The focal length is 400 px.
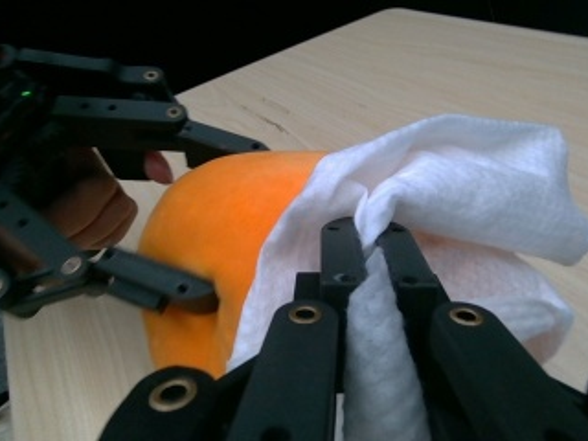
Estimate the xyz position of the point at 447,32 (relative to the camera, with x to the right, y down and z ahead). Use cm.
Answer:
(20.3, -25.0, 51.3)

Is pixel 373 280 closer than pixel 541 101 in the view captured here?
Yes

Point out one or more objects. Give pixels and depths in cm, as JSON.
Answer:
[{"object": "limp white wipe", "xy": [473, 184], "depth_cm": 9.6}]

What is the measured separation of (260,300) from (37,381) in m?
0.207

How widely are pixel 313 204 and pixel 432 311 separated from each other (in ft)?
0.133

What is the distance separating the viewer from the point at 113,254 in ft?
0.454

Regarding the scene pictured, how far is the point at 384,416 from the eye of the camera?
0.063 m

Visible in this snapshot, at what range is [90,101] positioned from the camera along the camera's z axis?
0.540ft

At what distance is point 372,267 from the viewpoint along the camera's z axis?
0.084 meters

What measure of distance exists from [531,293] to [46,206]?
0.188 meters

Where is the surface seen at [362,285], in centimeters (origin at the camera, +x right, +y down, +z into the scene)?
(1.3, 1.2, 7.6)

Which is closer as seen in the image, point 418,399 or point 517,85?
point 418,399

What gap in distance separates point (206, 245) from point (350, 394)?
0.068 metres

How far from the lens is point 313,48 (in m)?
0.562

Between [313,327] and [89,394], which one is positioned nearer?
[313,327]

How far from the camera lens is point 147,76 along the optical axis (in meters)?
0.176

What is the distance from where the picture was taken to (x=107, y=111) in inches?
6.37

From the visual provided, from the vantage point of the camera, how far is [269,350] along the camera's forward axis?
6.0 centimetres
